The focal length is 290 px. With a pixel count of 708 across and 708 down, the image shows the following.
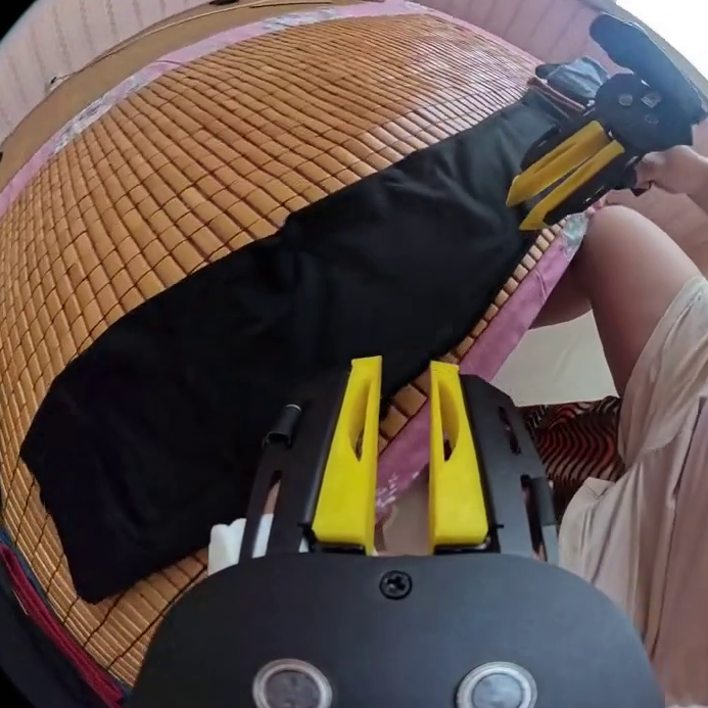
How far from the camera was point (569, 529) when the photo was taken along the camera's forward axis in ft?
0.652

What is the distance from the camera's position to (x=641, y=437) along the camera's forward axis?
21.0cm

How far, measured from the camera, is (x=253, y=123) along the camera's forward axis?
0.342 m

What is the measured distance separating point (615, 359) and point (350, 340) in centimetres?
37.0

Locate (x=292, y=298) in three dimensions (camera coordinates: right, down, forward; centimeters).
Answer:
(-5.7, -5.0, 26.1)

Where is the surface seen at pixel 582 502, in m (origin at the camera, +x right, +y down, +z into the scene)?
(0.242, 0.164, 0.222)

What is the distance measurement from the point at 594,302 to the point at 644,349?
0.526ft

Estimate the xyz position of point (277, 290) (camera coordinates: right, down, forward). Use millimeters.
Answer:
(-72, -58, 262)

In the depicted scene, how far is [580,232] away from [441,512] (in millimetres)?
512

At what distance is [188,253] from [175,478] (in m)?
0.216

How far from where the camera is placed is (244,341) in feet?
0.820

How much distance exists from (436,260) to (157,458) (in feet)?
1.074

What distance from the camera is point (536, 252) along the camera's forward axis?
29.9cm

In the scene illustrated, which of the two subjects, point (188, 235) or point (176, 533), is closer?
point (176, 533)

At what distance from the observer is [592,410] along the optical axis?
1.009 ft

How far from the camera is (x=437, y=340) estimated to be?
0.852 ft

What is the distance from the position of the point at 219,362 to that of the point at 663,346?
477 mm

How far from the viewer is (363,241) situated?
0.916 ft

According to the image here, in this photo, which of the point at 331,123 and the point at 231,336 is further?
the point at 331,123

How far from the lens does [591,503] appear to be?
0.714ft
